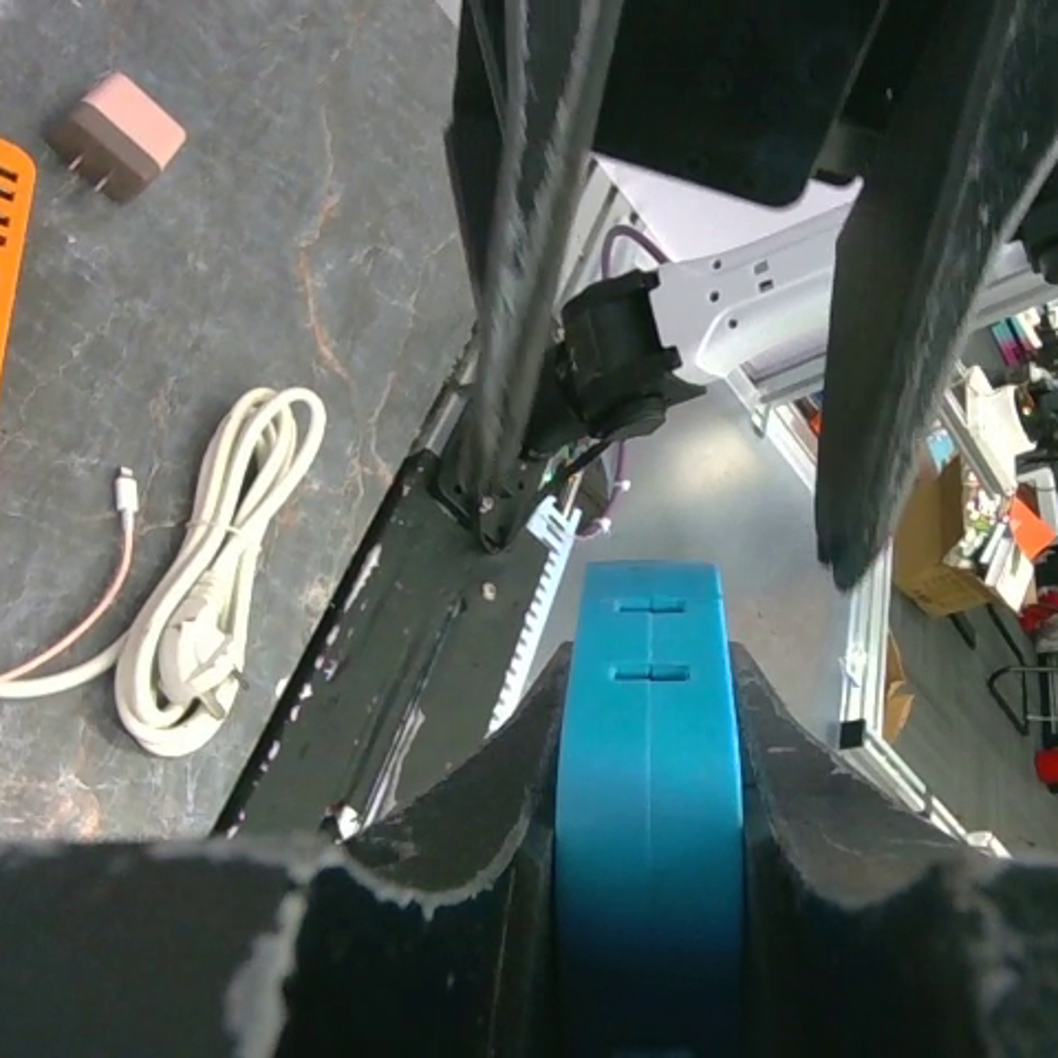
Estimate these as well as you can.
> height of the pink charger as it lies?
0.028 m
